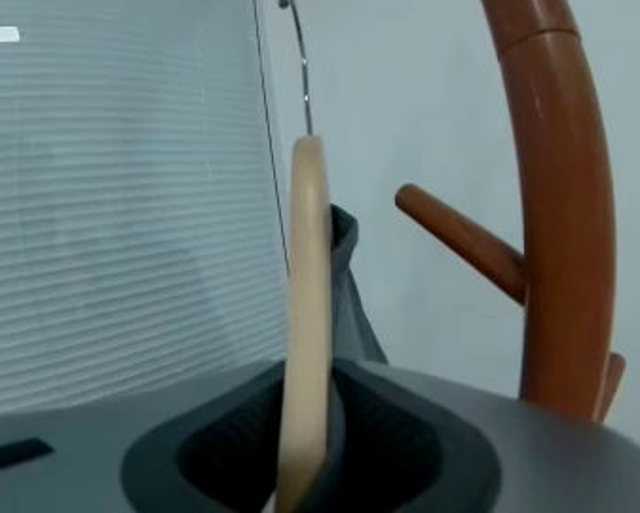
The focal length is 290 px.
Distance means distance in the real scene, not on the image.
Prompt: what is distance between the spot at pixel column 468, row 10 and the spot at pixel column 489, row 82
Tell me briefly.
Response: Straight line: 17.1 centimeters.

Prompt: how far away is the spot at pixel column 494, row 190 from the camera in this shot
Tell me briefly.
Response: 52.0 centimeters, roughly.

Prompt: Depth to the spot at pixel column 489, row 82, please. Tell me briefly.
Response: Around 46.1 centimeters.

